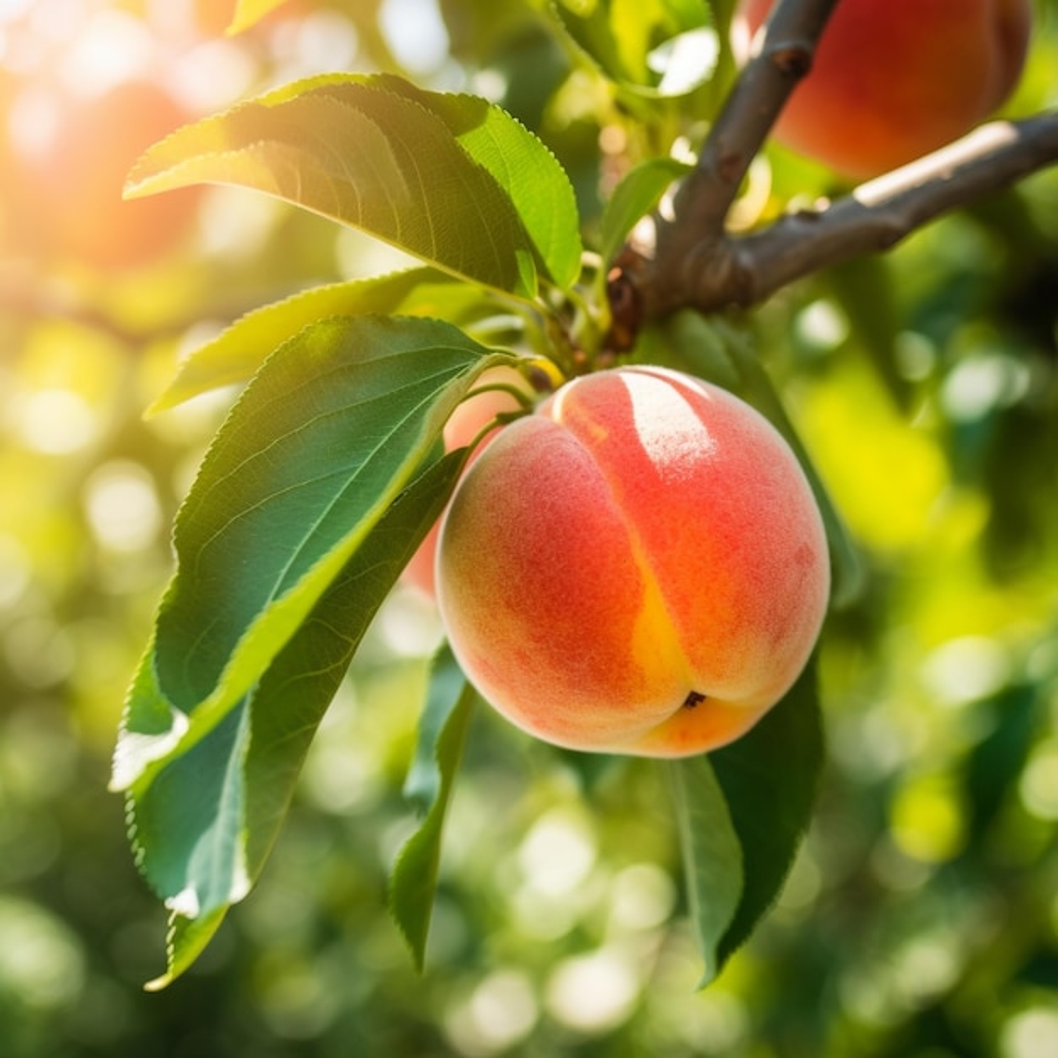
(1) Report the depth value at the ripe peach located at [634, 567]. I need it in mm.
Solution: approximately 350 mm
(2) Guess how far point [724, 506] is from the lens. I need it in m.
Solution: approximately 0.352 m
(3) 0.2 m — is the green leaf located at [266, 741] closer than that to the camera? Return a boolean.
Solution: false
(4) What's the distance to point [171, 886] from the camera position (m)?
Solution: approximately 0.325 m
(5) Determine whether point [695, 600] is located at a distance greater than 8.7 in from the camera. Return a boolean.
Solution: true
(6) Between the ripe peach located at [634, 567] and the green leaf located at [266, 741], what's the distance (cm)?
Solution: approximately 7.3 cm
